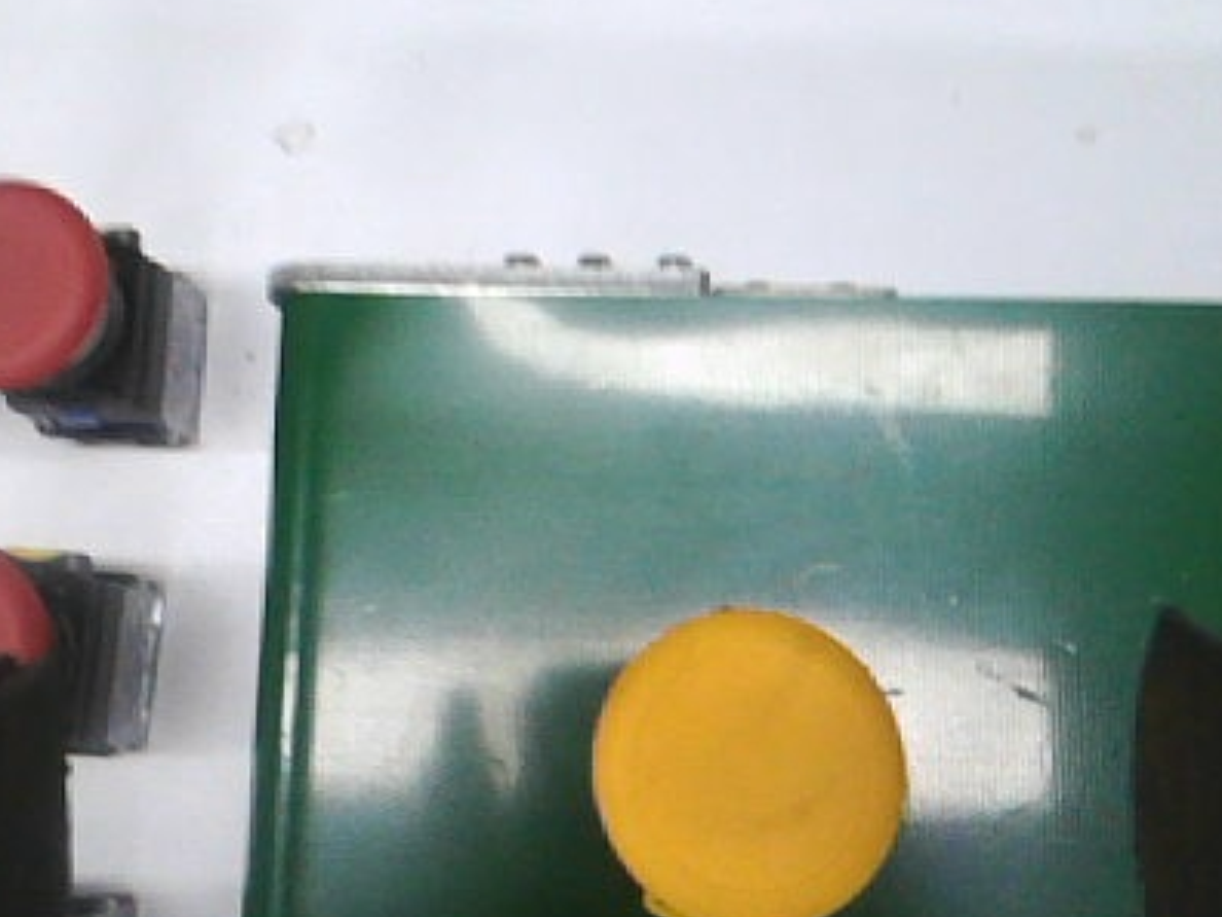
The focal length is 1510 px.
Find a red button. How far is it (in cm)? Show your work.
Position in the image: (1, 285)
Edge pixels: (1, 183), (1, 387)
Size in the image = 387 - 183 = 204 px
Physical size ~ 3.7 cm
Depth = focal length * physical size / size in the image = 1510 * 3.7 / 204 = 27.4 cm
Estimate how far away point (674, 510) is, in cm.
26.0
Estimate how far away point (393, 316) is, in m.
0.268
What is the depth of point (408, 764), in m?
0.255
